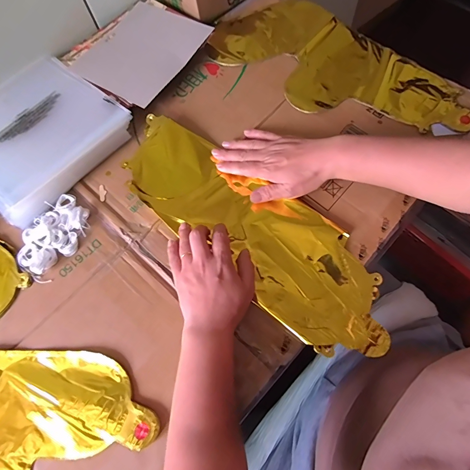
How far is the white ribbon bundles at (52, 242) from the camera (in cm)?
43.0
